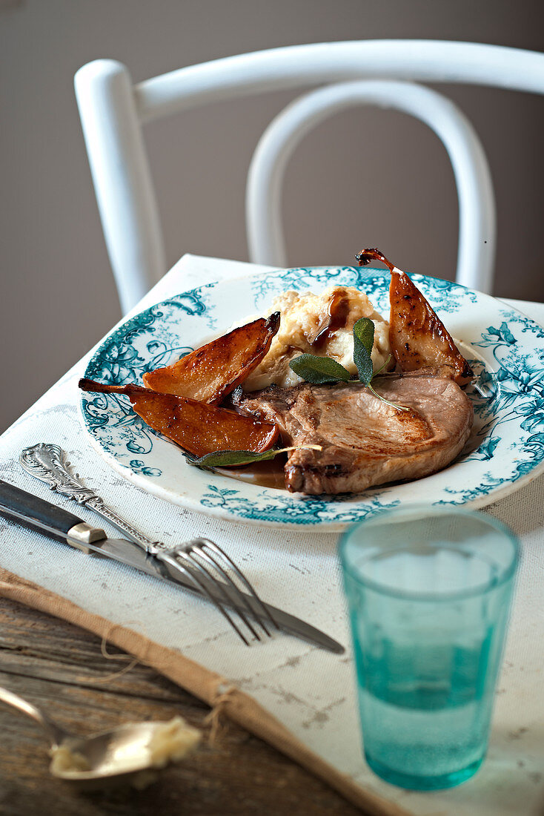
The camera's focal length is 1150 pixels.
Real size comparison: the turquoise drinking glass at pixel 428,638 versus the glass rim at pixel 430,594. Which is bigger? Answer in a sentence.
Size-wise, of the turquoise drinking glass at pixel 428,638 and the glass rim at pixel 430,594, the bigger one is the turquoise drinking glass.
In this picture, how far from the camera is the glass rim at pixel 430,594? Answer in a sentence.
By my estimate, the glass rim at pixel 430,594 is 0.419m from the camera.
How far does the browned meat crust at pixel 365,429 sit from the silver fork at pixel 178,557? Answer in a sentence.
The silver fork at pixel 178,557 and the browned meat crust at pixel 365,429 sit about 0.131m from each other.
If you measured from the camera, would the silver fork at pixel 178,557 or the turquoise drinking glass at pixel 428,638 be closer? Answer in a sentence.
The nearer to the camera, of the silver fork at pixel 178,557 and the turquoise drinking glass at pixel 428,638, is the turquoise drinking glass.
